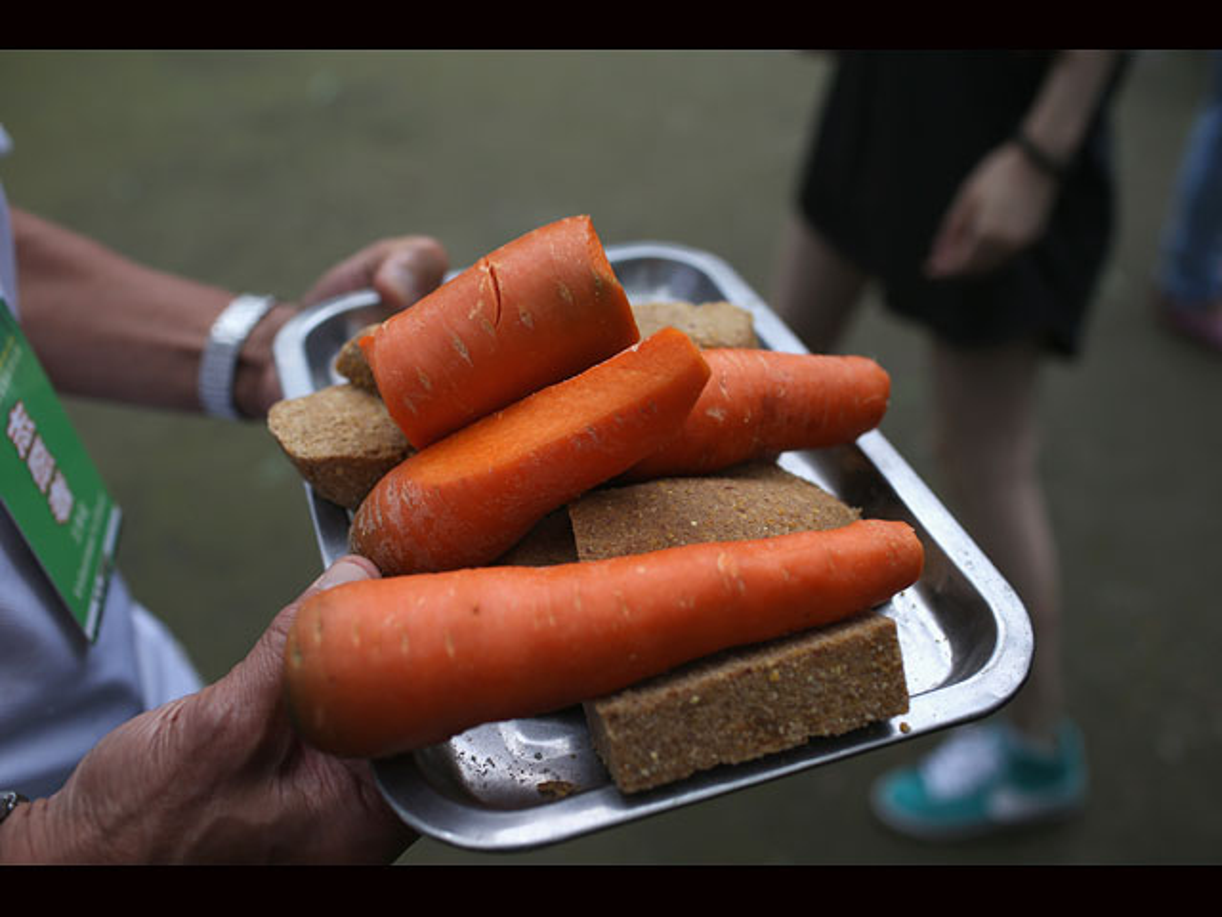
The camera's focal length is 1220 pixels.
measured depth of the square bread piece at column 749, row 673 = 15.0 in.
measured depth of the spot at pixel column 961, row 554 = 16.7 in.
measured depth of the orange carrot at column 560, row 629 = 15.0 in.
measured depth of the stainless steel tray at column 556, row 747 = 15.7 in.
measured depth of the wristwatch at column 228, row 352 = 21.7 in.
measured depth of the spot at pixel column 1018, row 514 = 24.3 in.
